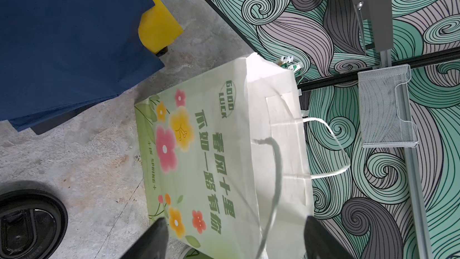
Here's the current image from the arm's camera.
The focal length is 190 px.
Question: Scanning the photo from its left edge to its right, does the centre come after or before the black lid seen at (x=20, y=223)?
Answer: after

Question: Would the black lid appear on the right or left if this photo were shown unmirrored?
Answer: left

